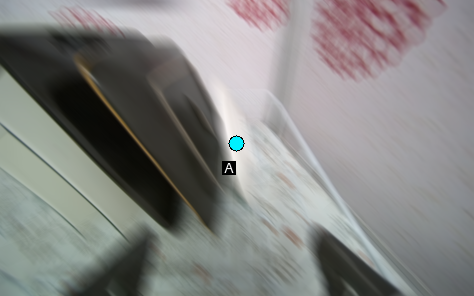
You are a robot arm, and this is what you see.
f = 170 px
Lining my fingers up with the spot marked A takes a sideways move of 0.3cm to the right.
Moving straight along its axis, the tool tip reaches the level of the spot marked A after 10.6cm.
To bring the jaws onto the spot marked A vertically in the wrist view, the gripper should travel 0.4cm up.
